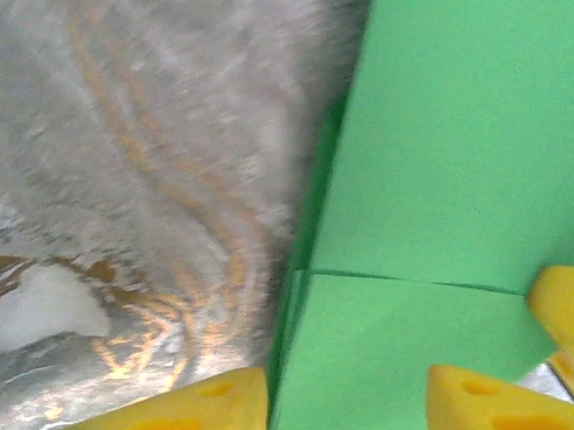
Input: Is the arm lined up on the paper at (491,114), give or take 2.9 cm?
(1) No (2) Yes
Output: 1
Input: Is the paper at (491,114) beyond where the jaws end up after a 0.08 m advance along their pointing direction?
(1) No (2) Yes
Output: 1
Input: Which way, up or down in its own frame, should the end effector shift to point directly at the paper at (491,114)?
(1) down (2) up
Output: 2
